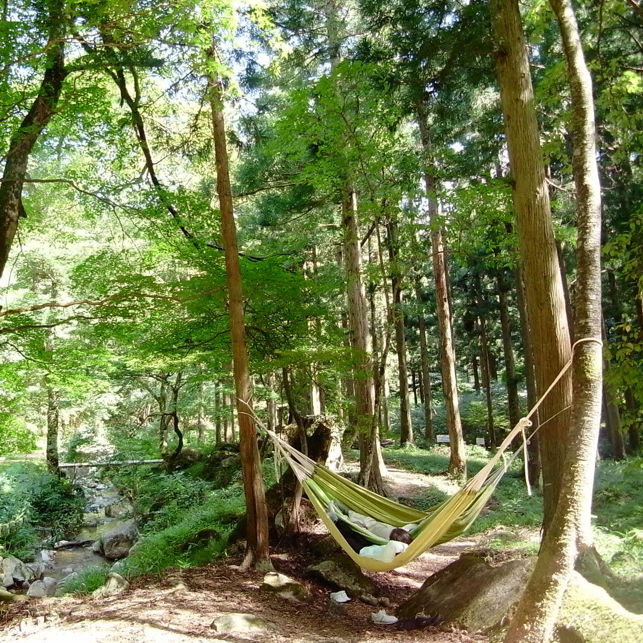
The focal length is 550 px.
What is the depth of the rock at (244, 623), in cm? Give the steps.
Endpoints: (210, 625), (275, 625)
Physical size ≈ 33.1 cm
Apparent size = 275 - 210 = 65 px
Depth = focal length · physical size / apparent size = 550 · 33.1 / 65 = 280.1 cm
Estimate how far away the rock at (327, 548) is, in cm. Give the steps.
Endpoints: (313, 554), (346, 554)
Physical size ≈ 26.2 cm
Apparent size = 346 - 313 = 33 px
Depth = focal length · physical size / apparent size = 550 · 26.2 / 33 = 436.7 cm
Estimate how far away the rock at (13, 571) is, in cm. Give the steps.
Endpoints: (10, 555), (10, 588)
Physical size ≈ 35.1 cm
Apparent size = 588 - 555 = 33 px
Depth = focal length · physical size / apparent size = 550 · 35.1 / 33 = 585.0 cm
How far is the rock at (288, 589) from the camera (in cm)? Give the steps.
Endpoints: (263, 577), (310, 598)
Physical size ≈ 33.0 cm
Apparent size = √((310 - 263)² + (598 - 577)²) = 51 px
Depth = focal length · physical size / apparent size = 550 · 33.0 / 51 = 355.9 cm
